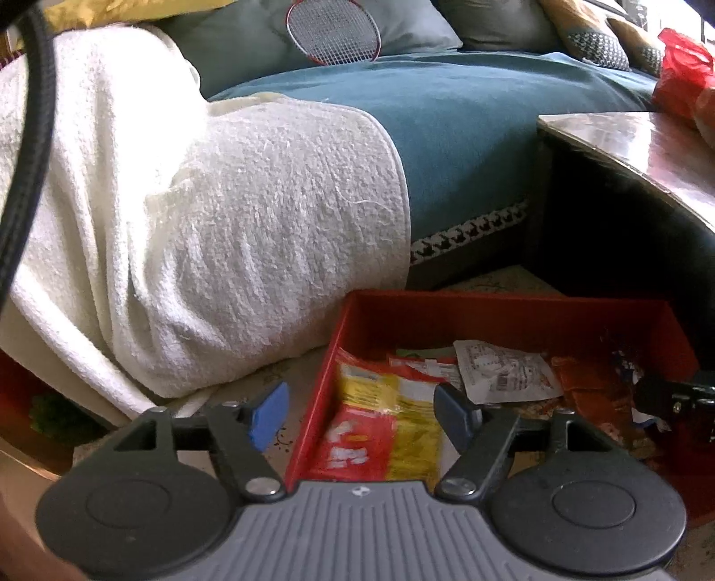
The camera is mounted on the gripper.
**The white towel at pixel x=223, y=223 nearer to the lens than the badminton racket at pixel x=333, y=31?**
yes

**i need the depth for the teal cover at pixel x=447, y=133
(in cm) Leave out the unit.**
22.6

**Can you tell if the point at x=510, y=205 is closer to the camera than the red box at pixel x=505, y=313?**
no

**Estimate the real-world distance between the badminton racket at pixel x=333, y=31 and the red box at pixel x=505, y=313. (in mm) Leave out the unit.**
665

